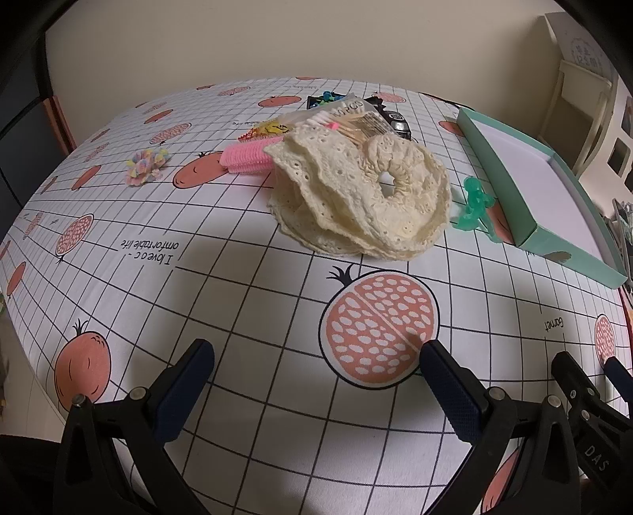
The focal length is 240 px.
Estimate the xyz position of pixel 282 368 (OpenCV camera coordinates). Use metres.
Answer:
(-0.016, 0.046, 0.110)

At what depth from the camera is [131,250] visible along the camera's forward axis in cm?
15.2

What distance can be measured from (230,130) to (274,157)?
0.688 ft

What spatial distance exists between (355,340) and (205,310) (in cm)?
8.3

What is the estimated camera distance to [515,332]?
0.113 m

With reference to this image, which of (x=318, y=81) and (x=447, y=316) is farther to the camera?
(x=318, y=81)

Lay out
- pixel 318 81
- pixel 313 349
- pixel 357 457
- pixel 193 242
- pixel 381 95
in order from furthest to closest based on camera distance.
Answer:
pixel 318 81, pixel 381 95, pixel 193 242, pixel 313 349, pixel 357 457

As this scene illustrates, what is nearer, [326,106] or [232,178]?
[326,106]

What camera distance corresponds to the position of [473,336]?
0.376 feet

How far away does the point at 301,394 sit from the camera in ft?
0.336

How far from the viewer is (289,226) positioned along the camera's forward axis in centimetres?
15.3

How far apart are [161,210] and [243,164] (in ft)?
0.270

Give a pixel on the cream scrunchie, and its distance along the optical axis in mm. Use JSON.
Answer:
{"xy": [367, 197], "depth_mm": 110}

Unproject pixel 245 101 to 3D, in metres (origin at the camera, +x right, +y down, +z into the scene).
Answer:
(-0.124, -0.301, 0.336)

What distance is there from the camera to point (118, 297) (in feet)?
0.422

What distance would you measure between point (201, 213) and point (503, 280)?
23.0 cm

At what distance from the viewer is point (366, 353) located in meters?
0.113

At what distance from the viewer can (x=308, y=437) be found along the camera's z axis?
0.091 m
